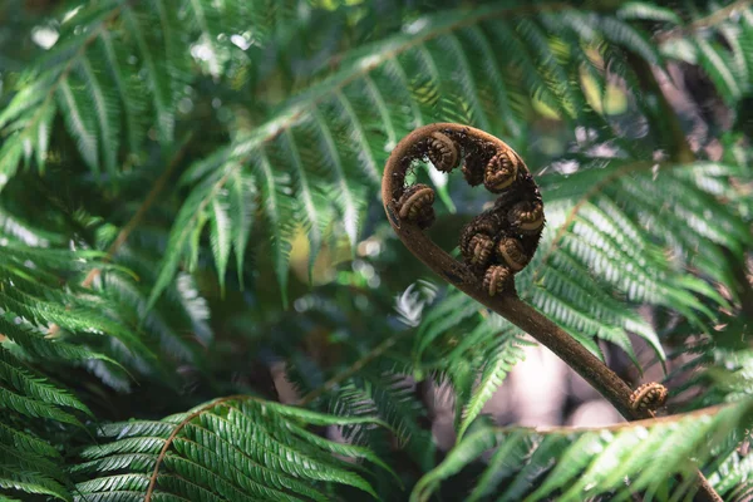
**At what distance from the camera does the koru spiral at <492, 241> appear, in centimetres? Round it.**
The camera is 63cm from the koru spiral at <492, 241>.

